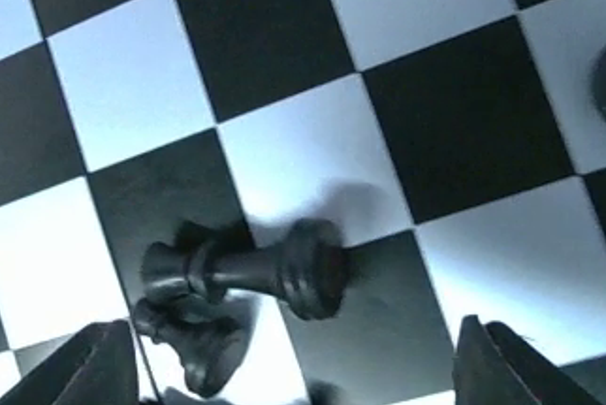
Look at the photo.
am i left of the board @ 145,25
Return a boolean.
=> False
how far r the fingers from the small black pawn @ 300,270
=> 3.9 cm.
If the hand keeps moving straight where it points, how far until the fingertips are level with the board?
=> 7.7 cm.
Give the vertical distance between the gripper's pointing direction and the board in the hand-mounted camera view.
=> Up by 1.9 cm.
